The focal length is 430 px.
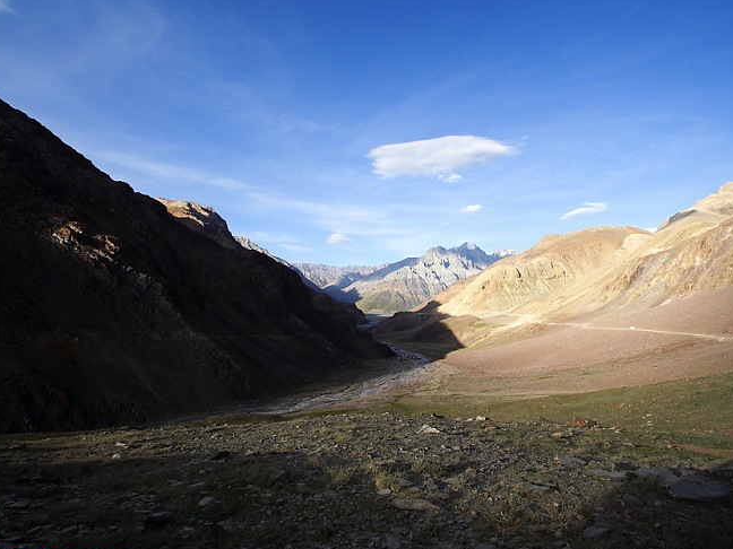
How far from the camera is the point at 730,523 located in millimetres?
8873

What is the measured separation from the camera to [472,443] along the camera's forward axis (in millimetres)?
18063

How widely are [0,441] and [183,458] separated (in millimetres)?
14118

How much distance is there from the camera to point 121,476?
14235 mm

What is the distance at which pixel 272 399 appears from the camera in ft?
170

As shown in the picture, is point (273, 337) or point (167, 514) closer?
point (167, 514)

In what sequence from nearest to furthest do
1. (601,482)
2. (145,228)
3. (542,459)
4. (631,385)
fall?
(601,482), (542,459), (631,385), (145,228)

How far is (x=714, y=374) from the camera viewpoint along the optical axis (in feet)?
99.0

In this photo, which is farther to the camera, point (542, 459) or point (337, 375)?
point (337, 375)

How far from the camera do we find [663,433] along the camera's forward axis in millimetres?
19652

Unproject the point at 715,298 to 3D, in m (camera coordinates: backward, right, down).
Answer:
(-54.09, 44.02, 3.12)

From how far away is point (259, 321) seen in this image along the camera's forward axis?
72.1 metres

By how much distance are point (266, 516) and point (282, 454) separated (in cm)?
689

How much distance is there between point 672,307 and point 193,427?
62975 millimetres

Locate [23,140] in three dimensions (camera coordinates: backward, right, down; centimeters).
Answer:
(-6021, -4787, -1862)

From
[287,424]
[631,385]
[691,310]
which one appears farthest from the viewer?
[691,310]

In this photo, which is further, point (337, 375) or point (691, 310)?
point (337, 375)

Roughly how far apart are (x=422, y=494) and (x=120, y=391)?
36895mm

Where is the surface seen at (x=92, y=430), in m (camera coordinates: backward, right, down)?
(-30.52, -19.59, 11.21)

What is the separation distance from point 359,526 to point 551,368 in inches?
2035

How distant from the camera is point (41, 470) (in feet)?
48.2

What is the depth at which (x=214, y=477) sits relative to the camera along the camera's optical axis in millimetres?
13428

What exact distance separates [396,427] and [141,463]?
40.2 feet
